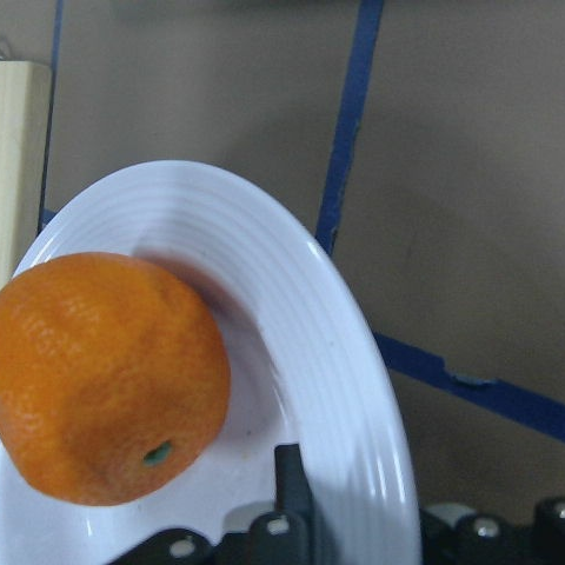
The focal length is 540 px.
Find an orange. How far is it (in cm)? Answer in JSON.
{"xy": [106, 370], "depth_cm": 14.2}
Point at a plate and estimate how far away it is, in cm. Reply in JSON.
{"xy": [312, 387], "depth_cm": 12.8}
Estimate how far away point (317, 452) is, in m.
0.125
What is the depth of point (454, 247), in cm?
16.3
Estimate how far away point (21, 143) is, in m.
0.354
